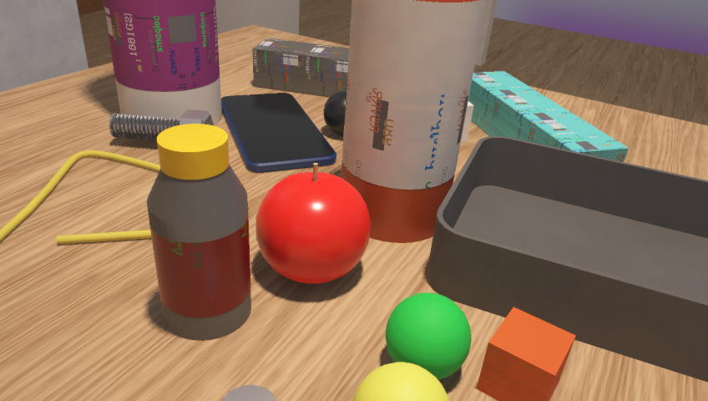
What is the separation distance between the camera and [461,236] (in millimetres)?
290

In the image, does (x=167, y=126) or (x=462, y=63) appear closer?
(x=462, y=63)

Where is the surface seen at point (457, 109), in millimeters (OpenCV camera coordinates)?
(60, -54, 322)

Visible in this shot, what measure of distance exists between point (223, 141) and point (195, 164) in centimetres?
1.6

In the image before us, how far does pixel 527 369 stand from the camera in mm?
236

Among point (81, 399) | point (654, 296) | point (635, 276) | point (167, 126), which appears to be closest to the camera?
point (81, 399)

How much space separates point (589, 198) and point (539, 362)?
205 millimetres

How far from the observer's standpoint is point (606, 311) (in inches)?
10.86

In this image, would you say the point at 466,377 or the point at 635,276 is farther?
the point at 635,276

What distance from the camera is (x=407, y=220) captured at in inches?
13.71

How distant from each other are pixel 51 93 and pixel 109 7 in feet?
0.52

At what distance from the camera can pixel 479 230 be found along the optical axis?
370 mm

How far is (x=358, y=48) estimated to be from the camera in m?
0.31

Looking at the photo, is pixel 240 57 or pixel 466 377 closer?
pixel 466 377

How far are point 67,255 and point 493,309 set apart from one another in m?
0.25

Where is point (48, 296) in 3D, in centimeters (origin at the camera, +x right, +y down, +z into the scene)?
(-16.2, 5.1, 29.1)

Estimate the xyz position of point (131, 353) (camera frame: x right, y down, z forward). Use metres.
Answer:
(-0.106, 0.073, 0.262)

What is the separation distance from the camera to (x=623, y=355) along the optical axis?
0.28 m

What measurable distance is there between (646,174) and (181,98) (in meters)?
0.36

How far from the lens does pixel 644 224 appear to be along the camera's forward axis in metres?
0.39

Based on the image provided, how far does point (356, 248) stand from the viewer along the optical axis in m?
0.29

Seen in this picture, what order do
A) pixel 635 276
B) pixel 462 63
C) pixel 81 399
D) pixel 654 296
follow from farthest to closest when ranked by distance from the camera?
pixel 635 276
pixel 462 63
pixel 654 296
pixel 81 399
